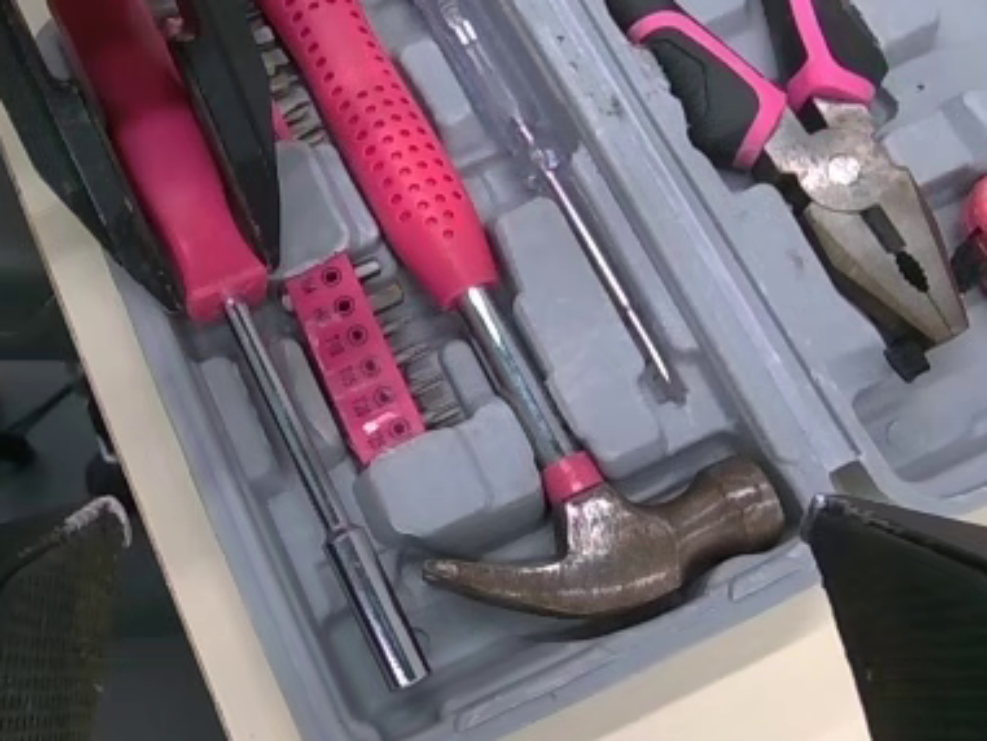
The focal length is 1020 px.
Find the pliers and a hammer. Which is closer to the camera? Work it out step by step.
Pliers: at (801, 138), depth ≈ 23.2 cm
Hammer: at (625, 560), depth ≈ 21.0 cm
Comparison: 21.0 < 23.2
Closer to the camera: hammer
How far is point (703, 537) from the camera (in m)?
0.211
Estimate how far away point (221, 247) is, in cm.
21.5
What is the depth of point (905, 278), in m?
0.224
